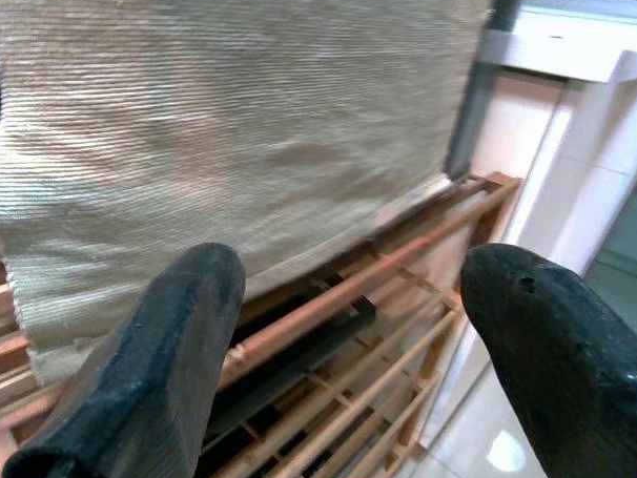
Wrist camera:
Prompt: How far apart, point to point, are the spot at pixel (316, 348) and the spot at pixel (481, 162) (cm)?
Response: A straight line from the spot at pixel (316, 348) to the spot at pixel (481, 162) would be 33.3 cm long.

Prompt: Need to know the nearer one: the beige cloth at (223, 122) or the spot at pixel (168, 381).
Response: Between the beige cloth at (223, 122) and the spot at pixel (168, 381), the one closer to the camera is the spot at pixel (168, 381).

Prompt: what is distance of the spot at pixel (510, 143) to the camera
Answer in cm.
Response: Measured from the camera, the spot at pixel (510, 143) is 54.0 cm away.

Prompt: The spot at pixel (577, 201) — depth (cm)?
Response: Looking through the camera, the spot at pixel (577, 201) is about 96.1 cm away.

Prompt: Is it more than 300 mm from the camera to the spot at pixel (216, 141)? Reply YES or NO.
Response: NO

